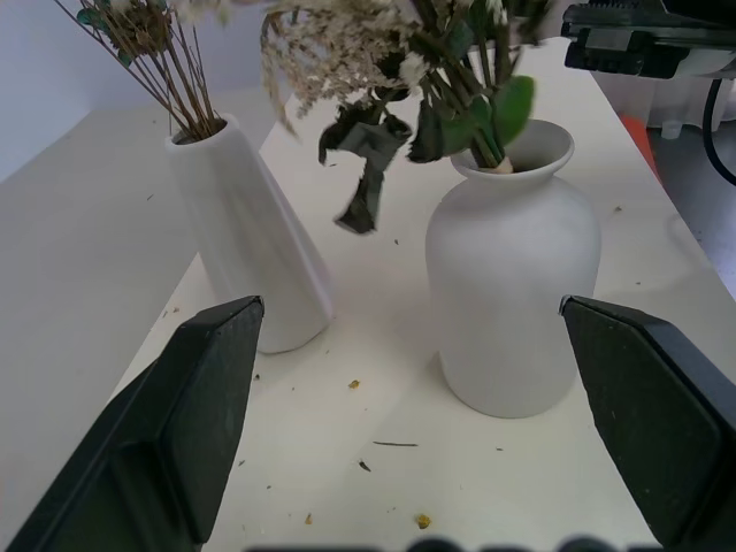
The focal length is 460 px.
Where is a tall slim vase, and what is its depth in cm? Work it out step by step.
Position in the image: (247, 236)
Opposite edges: (203, 260), (292, 208)
Span in pixels = √((292 − 203)² + (260 − 208)²) = 103 px
True span ≈ 5.9 cm
Depth = focal length × true span / span in pixels = 460 × 5.9 / 103 = 26.3 cm
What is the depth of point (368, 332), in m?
0.29
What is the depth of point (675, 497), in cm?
6.6
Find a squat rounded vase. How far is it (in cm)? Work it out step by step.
Position in the image: (512, 289)
Opposite edges: (429, 280), (599, 260)
Span in pixels = √((599 − 429)² + (280 − 260)²) = 171 px
True span ≈ 7.1 cm
Depth = focal length × true span / span in pixels = 460 × 7.1 / 171 = 19.1 cm
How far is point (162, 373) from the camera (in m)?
0.07
